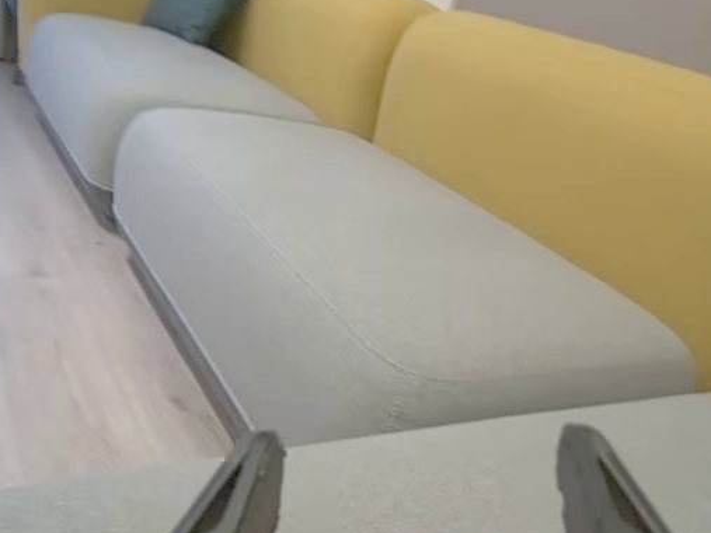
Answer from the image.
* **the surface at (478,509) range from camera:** 0.47 m
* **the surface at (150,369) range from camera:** 1.24 m
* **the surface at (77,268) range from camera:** 1.57 m
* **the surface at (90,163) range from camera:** 1.75 m
